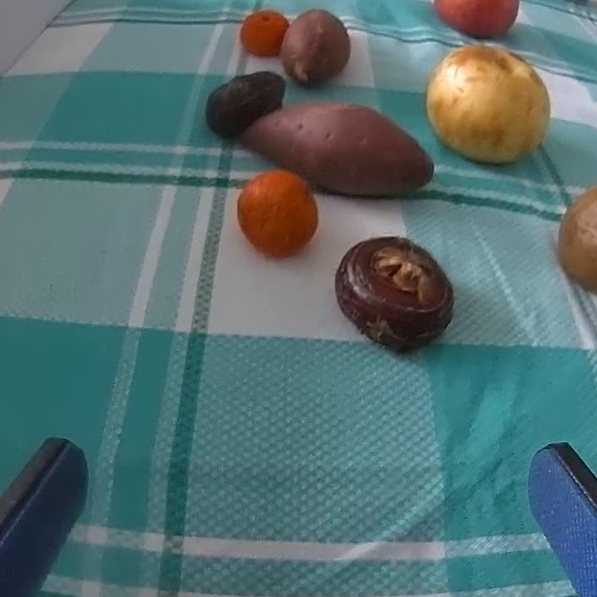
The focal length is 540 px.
1. Which piece, left or right, would the small orange tangerine seen at (279, 216) land in if the picture were sliced top to bottom at a point between the small orange tangerine seen at (279, 216) and the red apple? Answer in JSON.
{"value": "left"}
2. Suppose a straight sweep across the picture passes the small orange tangerine seen at (279, 216) and then the red apple. Does it end on the left or right side? Answer in JSON.
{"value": "right"}
3. Scanning the photo from top to bottom, do you reach the red apple before the small orange tangerine seen at (279, 216)? Answer in JSON.
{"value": "yes"}
